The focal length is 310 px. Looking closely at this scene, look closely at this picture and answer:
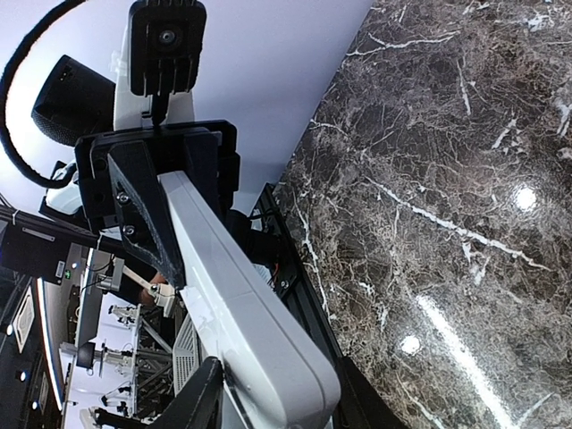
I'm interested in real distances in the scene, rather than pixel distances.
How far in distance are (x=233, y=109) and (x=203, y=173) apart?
0.516 meters

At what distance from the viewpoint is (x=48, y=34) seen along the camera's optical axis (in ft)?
1.399

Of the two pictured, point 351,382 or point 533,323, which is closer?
point 351,382

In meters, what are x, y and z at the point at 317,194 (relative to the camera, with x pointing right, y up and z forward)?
(0.069, 0.036, 0.524)

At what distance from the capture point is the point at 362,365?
12.77 inches

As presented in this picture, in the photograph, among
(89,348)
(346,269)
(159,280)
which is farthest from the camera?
(89,348)

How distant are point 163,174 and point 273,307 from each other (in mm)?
100

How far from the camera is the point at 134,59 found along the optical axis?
0.119 metres

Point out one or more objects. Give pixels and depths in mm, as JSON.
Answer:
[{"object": "white bar", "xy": [241, 304], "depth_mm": 77}]

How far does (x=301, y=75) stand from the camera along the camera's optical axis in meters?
0.593

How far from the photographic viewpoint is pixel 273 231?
619 mm

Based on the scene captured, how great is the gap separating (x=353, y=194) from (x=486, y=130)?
0.707ft

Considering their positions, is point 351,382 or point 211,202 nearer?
point 351,382

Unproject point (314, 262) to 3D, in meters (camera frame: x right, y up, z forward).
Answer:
(0.058, -0.075, 0.479)

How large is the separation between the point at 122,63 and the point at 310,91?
0.541 meters

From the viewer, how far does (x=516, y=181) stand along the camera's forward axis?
0.217m

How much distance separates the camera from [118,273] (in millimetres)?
866

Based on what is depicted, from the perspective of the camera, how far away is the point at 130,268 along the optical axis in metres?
1.287
